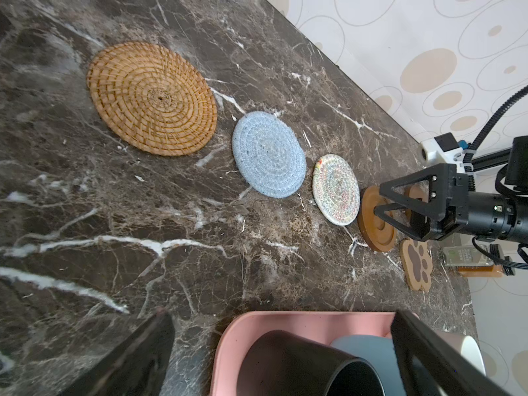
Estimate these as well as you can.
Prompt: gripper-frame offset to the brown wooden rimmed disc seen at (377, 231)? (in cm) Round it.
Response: right 16, down 13 and forward 25

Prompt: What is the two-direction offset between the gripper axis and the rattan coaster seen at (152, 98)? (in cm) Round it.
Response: left 12 and up 7

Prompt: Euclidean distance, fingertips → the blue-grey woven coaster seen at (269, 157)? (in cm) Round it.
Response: 20

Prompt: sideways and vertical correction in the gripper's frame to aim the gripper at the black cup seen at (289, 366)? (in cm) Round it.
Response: right 1 and down 9

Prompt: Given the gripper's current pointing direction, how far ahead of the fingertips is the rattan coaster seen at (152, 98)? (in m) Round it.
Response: 0.16

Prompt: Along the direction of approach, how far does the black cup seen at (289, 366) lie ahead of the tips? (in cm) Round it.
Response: 4

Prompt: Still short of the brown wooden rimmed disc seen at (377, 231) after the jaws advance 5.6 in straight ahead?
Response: Yes

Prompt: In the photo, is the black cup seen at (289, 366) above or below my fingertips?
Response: Below

